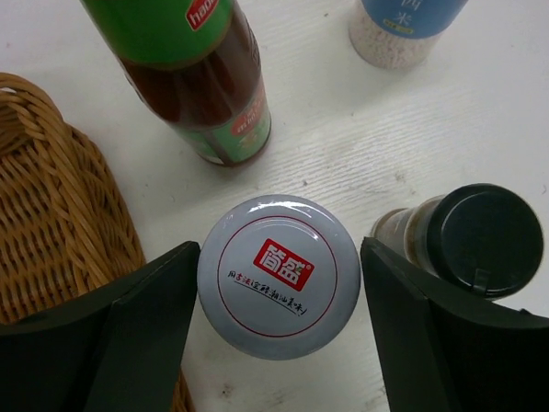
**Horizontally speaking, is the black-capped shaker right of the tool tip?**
yes

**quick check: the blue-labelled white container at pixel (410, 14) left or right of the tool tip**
right

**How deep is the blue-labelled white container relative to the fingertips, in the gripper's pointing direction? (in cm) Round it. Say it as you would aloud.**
eleven centimetres

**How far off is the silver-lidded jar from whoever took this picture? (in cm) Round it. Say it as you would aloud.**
thirteen centimetres

